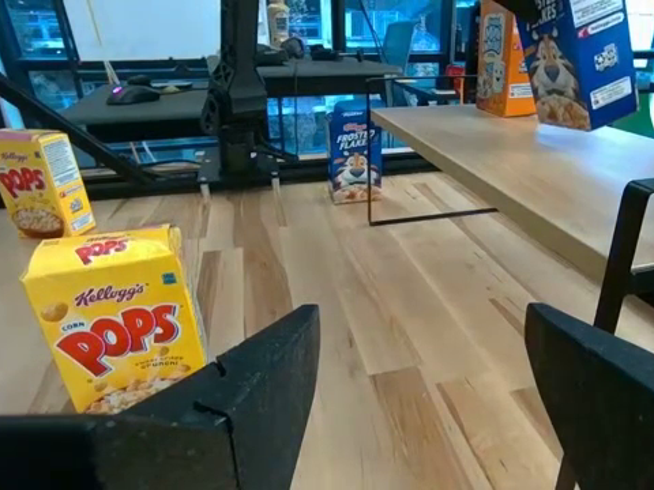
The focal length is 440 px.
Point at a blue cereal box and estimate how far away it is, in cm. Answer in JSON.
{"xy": [348, 135], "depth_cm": 61.7}
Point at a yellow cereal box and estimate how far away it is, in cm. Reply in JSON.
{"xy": [112, 301], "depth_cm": 23.6}
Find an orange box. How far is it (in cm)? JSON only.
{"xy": [506, 100], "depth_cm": 45.6}
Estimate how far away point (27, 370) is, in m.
0.329
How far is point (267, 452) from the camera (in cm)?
7.3
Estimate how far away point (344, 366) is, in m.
0.336
